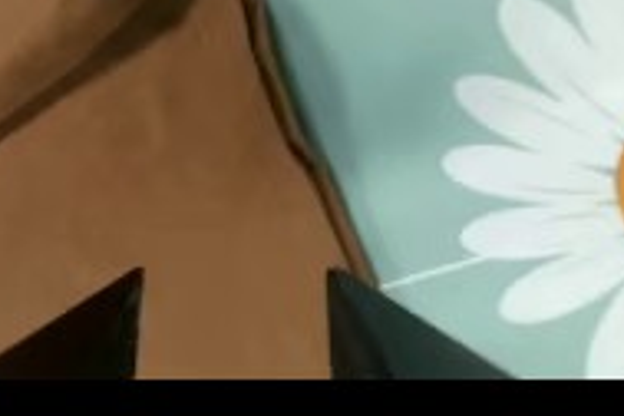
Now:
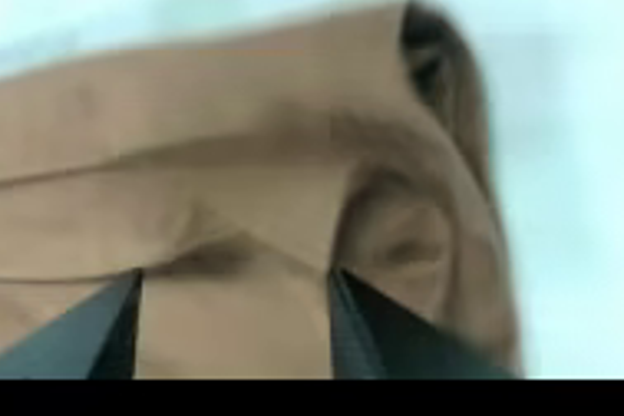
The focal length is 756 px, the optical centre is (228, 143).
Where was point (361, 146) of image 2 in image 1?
out of view
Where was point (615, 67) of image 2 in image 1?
out of view
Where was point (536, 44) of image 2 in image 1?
out of view
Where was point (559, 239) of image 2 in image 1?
out of view
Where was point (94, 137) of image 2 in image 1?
out of view
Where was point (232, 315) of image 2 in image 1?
out of view
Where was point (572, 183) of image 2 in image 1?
out of view
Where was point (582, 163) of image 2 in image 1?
out of view
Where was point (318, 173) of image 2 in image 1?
out of view
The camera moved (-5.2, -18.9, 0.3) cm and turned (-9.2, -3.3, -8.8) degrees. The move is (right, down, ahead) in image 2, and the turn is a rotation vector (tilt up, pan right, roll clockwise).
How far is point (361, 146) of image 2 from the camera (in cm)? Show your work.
Same point in image 1: out of view, so can't triangulate
Depth by eye ≈ 19.6 cm
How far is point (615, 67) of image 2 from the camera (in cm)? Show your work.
Same point in image 1: out of view, so can't triangulate
Depth by eye ≈ 15.6 cm
